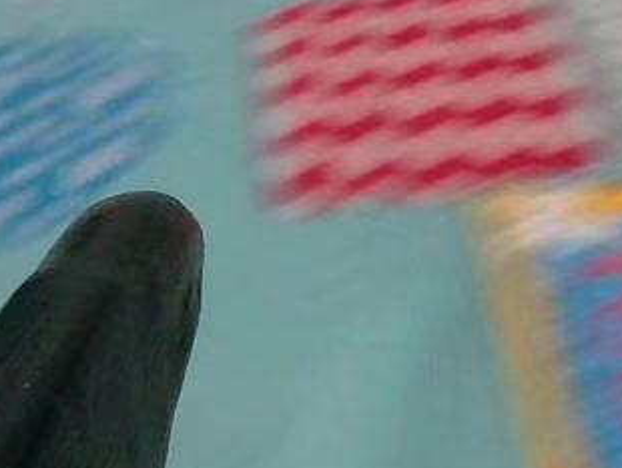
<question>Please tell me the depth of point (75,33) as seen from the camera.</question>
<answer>Roughly 39.8 centimetres.</answer>
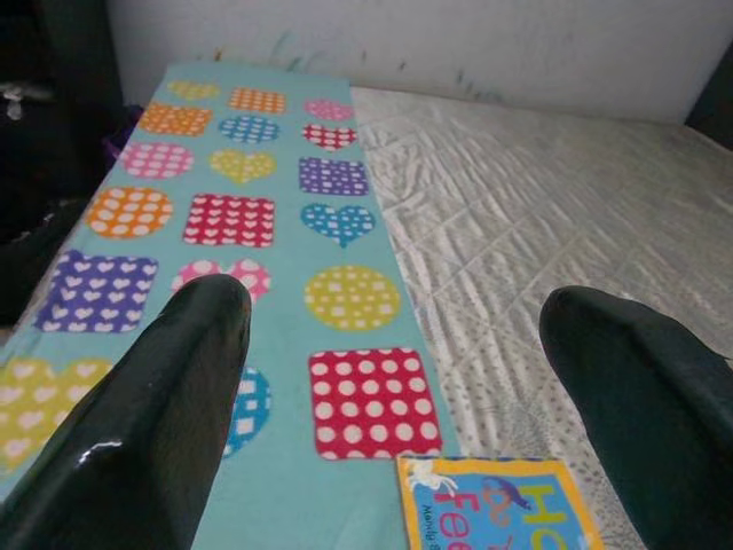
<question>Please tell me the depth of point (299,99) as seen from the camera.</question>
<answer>Roughly 118.9 centimetres.</answer>
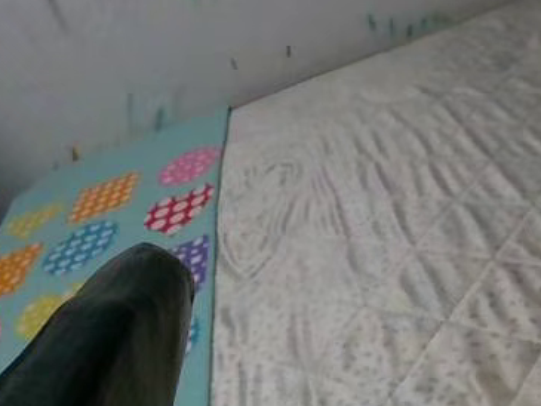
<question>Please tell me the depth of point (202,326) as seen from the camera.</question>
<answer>Roughly 71.3 centimetres.</answer>
